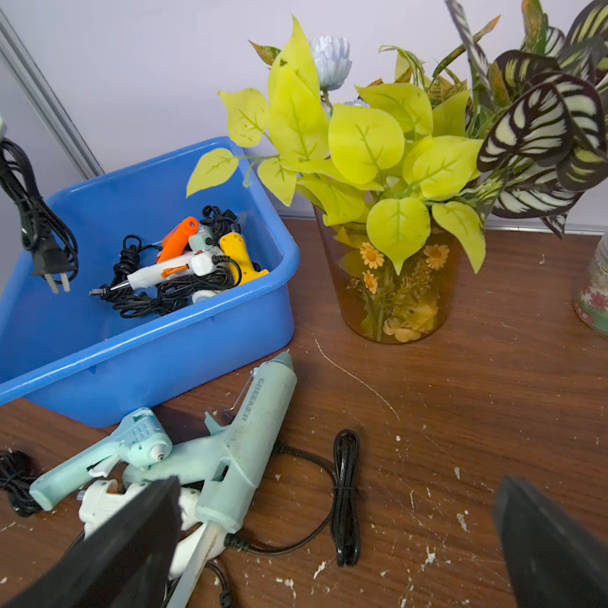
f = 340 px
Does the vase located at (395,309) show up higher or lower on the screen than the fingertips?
higher
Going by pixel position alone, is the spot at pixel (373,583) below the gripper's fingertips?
yep
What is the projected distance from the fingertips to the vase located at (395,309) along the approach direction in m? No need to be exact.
0.27 m
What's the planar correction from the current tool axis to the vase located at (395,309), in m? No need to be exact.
0.07 m to the right; 0.08 m down
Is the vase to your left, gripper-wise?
nope
